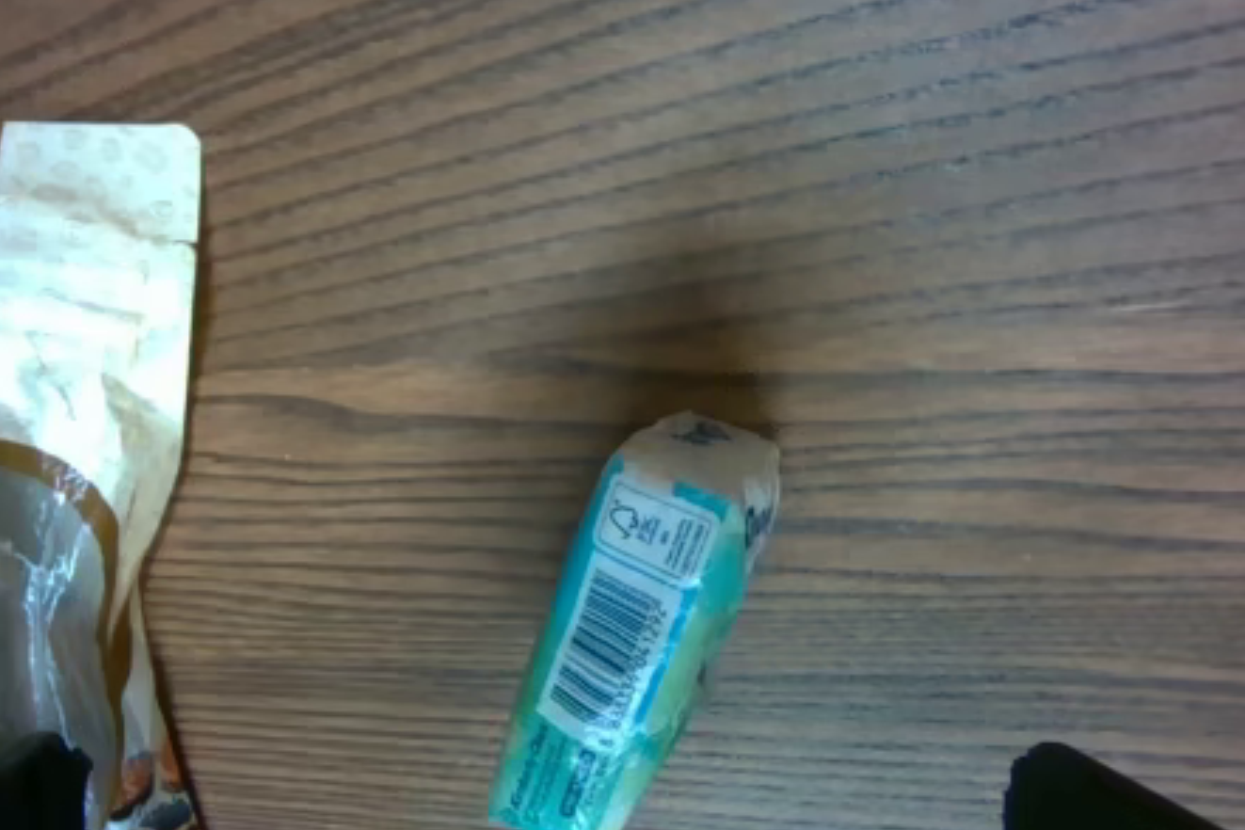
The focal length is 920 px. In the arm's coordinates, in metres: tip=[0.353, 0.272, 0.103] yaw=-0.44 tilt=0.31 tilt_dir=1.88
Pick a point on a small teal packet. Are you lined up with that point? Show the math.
Small teal packet: pixel (681, 509)
Spot straight below the gripper: (641, 605)
Error right in the image ~ 0.006 m
Error up in the image ~ 0.016 m
Image right, in the arm's axes = (cos(yaw), sin(yaw)) = (cos(-0.44), sin(-0.44)) = (0.905, -0.426)
Image up, in the arm's axes = (-sin(yaw), cos(yaw)) = (0.426, 0.905)
Move = error right * image right + error up * image up = 0.006 * (0.905, -0.426) + 0.016 * (0.426, 0.905) = (0.012, 0.012) m
Target = tip + move = (0.353, 0.272) + (0.012, 0.012) = (0.365, 0.284) m
Length of the move = sqrt(0.012**2 + 0.012**2) = 0.017 m
Lined up (within 0.02 m)? 0.017 < 0.02, so yes
